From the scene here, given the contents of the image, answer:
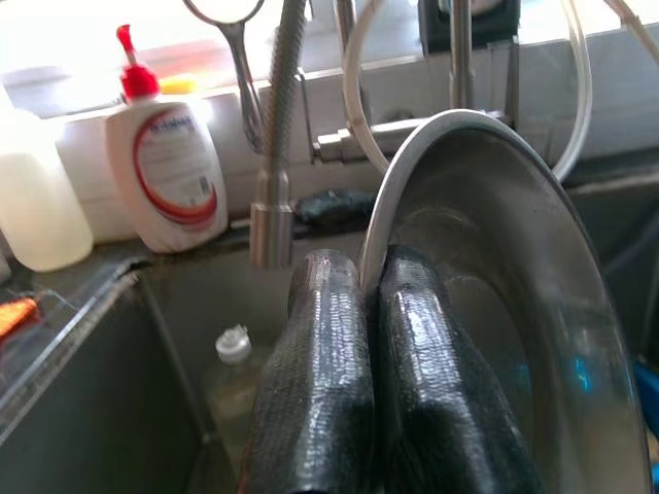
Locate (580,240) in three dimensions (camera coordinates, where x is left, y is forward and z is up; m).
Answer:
(-0.119, 0.196, 0.002)

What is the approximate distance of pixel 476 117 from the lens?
145mm

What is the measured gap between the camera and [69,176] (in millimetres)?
402

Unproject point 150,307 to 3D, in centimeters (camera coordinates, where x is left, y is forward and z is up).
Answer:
(17.2, 38.4, -5.8)

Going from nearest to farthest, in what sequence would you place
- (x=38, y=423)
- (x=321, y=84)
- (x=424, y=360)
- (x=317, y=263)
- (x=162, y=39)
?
(x=424, y=360) → (x=317, y=263) → (x=38, y=423) → (x=321, y=84) → (x=162, y=39)

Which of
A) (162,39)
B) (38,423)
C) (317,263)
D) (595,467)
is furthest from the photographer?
(162,39)

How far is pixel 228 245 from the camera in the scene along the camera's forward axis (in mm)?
385

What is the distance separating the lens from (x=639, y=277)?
0.421 meters

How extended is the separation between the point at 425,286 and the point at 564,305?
0.513 feet

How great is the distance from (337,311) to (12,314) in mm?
337

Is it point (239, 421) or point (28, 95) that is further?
point (28, 95)

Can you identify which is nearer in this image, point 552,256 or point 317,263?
point 317,263

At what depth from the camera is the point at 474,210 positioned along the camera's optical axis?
182mm

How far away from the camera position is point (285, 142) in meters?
0.210

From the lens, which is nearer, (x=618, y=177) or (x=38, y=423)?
(x=38, y=423)

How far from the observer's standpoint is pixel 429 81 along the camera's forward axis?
1.275 ft

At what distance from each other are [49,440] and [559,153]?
0.467m

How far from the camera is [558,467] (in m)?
0.180

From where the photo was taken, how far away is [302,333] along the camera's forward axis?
6.6 centimetres

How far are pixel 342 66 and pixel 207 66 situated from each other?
0.156 m

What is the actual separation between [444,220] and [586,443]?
0.407 ft

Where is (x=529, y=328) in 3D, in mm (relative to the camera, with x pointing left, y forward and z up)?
(-95, 197, -40)

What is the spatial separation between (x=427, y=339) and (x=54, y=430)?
26.7 centimetres
